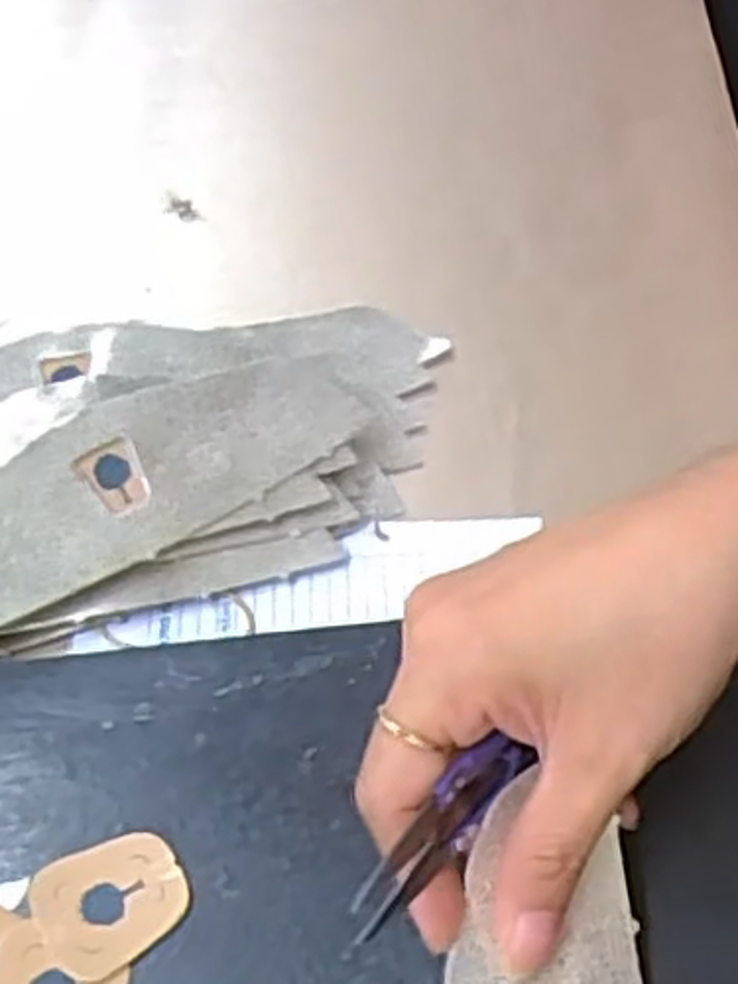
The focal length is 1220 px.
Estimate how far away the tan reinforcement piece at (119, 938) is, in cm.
32.3
